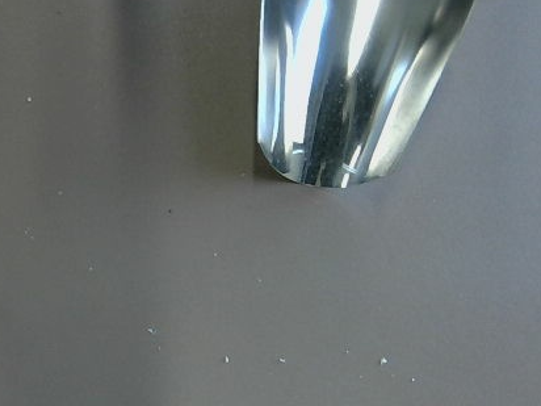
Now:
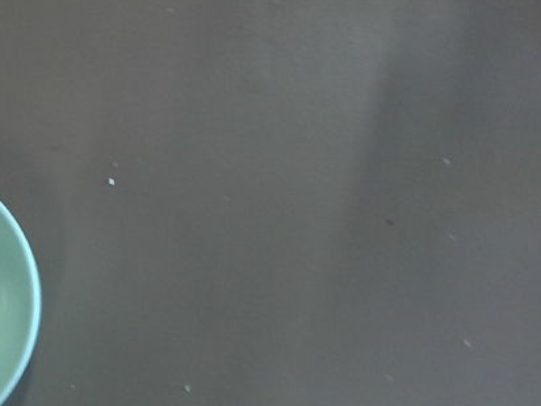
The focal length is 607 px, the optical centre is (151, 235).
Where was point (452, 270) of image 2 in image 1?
out of view
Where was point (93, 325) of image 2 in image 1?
out of view
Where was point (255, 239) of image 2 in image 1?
out of view
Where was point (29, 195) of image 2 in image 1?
out of view
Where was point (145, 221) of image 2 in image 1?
out of view
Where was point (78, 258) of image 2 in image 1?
out of view
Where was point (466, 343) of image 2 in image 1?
[28, 100]
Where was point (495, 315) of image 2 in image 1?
[45, 66]
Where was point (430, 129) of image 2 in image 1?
out of view
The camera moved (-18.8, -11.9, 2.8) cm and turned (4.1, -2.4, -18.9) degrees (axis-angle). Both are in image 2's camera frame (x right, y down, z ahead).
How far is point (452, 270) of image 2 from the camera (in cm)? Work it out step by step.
Match in image 1: out of view, so can't triangulate
Depth by eye ≈ 31.0 cm
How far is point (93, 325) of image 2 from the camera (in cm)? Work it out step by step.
Match in image 1: out of view, so can't triangulate
Depth by eye ≈ 32.7 cm
